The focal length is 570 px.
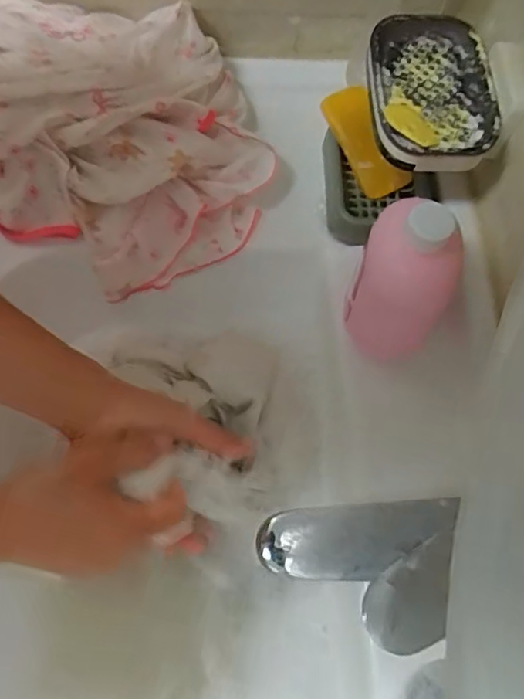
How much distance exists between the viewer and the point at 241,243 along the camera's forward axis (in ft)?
1.643

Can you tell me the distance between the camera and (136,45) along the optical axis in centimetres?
45.8

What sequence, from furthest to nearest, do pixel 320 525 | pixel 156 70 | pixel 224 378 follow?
pixel 224 378
pixel 156 70
pixel 320 525

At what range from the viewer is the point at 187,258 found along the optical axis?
0.502 meters

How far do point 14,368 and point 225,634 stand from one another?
0.277 metres

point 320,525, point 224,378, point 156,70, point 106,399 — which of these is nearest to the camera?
point 320,525

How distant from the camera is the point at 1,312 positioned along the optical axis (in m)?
0.371

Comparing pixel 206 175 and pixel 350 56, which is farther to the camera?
pixel 350 56

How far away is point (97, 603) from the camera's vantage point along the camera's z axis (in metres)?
0.487

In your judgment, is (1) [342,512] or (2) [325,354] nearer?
(1) [342,512]

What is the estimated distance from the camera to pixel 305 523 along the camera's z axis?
0.323 metres

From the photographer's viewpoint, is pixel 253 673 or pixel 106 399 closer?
pixel 106 399

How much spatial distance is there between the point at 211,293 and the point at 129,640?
296 mm

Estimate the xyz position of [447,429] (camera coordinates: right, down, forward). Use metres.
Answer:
(0.151, 0.064, 0.478)

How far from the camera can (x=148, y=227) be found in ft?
1.548

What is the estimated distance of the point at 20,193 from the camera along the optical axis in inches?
17.79

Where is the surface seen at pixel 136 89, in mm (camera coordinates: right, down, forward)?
(-101, -208, 436)

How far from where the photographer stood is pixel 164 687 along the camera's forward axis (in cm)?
47.2

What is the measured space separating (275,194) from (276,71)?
0.130 metres

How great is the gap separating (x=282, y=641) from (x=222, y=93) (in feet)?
1.514

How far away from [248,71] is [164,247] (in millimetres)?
204

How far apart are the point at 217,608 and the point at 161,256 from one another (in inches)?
11.67

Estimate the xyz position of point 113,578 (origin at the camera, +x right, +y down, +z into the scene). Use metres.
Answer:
(-0.125, 0.189, 0.491)
